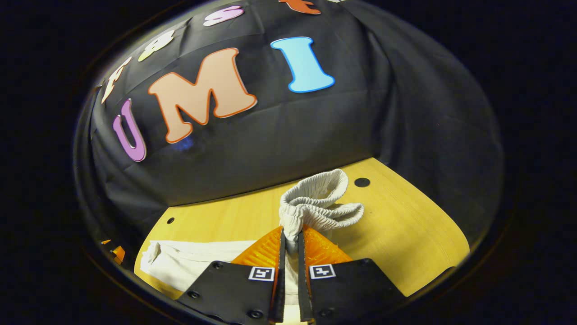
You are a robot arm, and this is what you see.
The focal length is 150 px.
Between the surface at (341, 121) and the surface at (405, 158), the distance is 39.5cm.
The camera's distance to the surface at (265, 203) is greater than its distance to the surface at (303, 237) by 36.4cm.
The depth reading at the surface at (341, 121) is 48.0cm.
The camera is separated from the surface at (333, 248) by 9.4cm.
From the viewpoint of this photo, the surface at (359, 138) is 52.9cm away.
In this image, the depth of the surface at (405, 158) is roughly 52.6cm.
